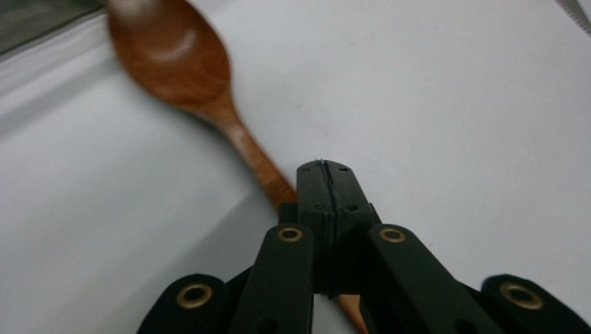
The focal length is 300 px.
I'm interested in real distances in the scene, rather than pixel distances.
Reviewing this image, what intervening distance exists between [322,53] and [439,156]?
76mm

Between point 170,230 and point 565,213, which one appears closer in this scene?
point 170,230

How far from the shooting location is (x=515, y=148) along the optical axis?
150mm

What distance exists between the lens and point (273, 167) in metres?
0.098

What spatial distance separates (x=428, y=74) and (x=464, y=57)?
2.9 cm

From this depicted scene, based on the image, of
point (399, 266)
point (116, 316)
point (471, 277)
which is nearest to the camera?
point (399, 266)

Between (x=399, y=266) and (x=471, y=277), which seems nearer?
(x=399, y=266)

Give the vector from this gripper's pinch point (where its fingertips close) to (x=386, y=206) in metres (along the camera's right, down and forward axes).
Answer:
(0.029, 0.009, 0.014)

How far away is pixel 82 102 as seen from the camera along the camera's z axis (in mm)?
124

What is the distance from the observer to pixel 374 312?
0.225 ft

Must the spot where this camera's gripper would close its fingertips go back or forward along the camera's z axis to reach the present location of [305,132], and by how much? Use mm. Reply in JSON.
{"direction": "forward", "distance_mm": 21}

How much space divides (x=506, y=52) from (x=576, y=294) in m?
0.130

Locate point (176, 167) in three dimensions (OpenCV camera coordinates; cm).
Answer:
(-4.7, 0.0, 12.0)

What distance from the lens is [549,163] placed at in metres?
0.150

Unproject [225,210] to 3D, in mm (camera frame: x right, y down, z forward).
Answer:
(-27, 17, 117)

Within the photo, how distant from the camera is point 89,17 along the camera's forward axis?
0.138m

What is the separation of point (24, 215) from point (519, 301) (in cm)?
14.5

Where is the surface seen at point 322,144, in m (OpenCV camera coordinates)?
(0.012, -0.010, 0.134)

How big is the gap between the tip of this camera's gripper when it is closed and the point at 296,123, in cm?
3.6

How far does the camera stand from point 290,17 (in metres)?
0.158

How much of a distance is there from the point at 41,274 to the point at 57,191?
29mm

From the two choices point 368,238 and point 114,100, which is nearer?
point 368,238

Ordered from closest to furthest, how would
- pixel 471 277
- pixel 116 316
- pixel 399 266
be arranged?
pixel 399 266 < pixel 116 316 < pixel 471 277

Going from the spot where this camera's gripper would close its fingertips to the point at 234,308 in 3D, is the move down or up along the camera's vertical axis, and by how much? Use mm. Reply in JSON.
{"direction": "down", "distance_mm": 19}

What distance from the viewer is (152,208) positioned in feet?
0.370

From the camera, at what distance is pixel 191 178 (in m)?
0.119

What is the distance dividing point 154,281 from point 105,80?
88 millimetres
